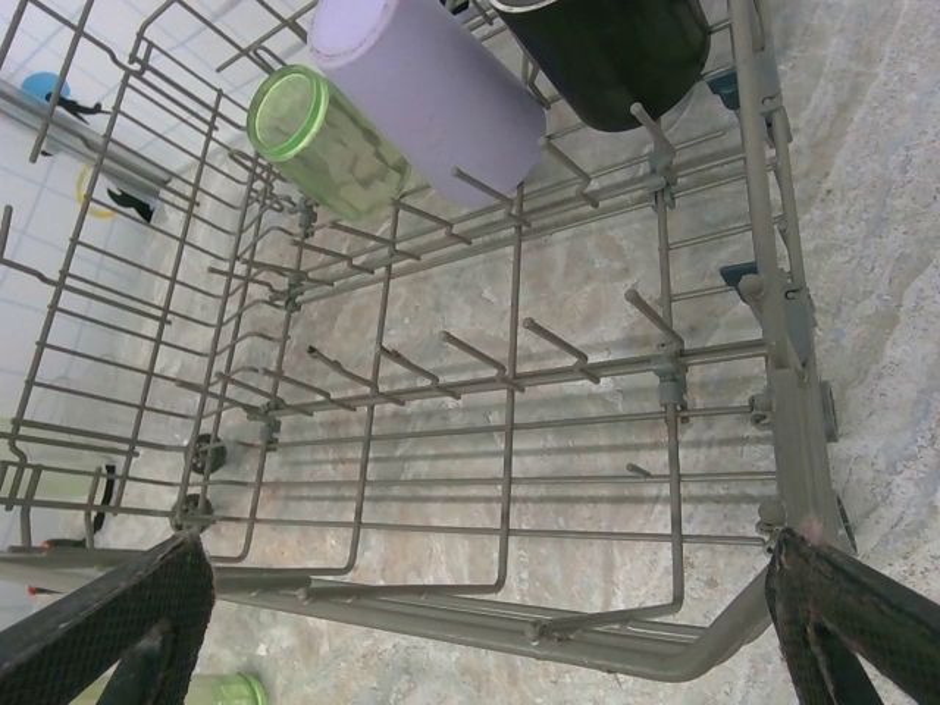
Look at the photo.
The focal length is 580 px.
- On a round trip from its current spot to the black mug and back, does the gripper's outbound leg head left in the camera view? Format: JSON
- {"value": "no"}
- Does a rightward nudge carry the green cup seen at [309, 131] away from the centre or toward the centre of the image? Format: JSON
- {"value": "toward the centre"}
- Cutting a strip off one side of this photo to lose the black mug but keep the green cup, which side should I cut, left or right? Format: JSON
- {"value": "right"}
